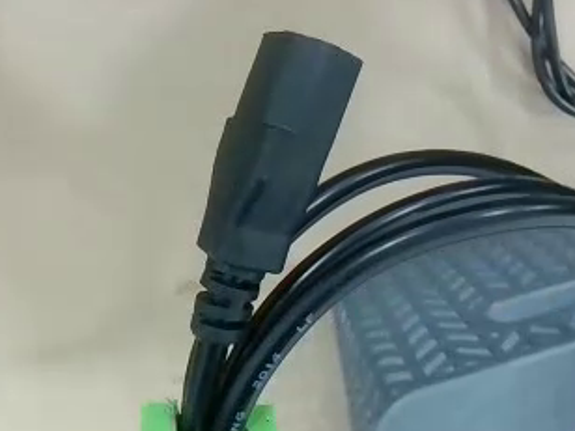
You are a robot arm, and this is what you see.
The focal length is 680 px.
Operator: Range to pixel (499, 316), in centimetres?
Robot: Around 29.5 centimetres.
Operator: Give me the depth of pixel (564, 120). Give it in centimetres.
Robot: Somewhere near 35.9 centimetres.
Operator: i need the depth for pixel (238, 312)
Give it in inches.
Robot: Roughly 5.2 inches from the viewpoint.
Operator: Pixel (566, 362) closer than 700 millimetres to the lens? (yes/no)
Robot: Yes
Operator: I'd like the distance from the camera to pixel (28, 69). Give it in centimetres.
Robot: Around 30.9 centimetres.
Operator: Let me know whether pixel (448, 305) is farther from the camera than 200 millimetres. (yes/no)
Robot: Yes
